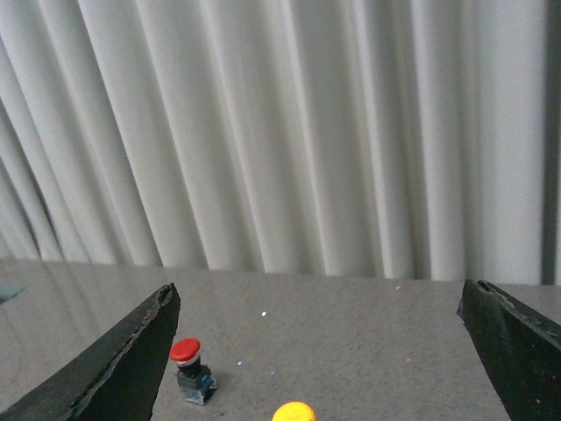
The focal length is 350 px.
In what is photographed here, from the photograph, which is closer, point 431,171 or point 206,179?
point 431,171

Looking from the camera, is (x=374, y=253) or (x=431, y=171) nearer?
(x=431, y=171)

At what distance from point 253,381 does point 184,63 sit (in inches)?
22.04

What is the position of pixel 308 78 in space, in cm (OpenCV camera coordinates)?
(4.4, -22.2, 56.8)

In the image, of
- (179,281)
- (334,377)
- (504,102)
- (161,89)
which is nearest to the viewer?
(334,377)

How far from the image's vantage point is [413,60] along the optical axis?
521 mm

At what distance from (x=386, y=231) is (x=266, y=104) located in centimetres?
31.3

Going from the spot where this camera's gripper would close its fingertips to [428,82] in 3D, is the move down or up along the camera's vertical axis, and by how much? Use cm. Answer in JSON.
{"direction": "up", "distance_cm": 21.6}

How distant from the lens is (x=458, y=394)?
379 mm

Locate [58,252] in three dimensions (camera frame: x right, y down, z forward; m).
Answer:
(-0.687, 0.116, 1.067)

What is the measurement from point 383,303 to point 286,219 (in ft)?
0.840

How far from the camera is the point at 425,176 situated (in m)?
0.570

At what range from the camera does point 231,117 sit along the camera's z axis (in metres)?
0.654

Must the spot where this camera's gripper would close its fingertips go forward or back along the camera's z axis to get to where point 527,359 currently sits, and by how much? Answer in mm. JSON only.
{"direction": "back", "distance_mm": 24}

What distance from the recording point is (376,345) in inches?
18.70

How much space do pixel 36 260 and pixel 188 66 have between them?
2.920ft

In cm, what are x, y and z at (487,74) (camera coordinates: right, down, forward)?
(29.1, -19.8, 48.7)

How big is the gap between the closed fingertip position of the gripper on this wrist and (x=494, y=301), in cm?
4.7

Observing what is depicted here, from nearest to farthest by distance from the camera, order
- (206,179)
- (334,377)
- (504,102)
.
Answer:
(334,377) < (504,102) < (206,179)

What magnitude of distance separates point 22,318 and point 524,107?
1018 mm

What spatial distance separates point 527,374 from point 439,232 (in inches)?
21.78

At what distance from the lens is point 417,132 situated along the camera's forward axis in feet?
1.833

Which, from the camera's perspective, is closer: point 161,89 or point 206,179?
point 161,89

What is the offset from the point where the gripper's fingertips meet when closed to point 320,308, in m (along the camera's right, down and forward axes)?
(0.058, 0.134, 0.481)

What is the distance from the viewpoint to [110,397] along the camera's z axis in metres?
0.067

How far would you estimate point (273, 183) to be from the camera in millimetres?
690

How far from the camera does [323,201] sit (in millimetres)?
643
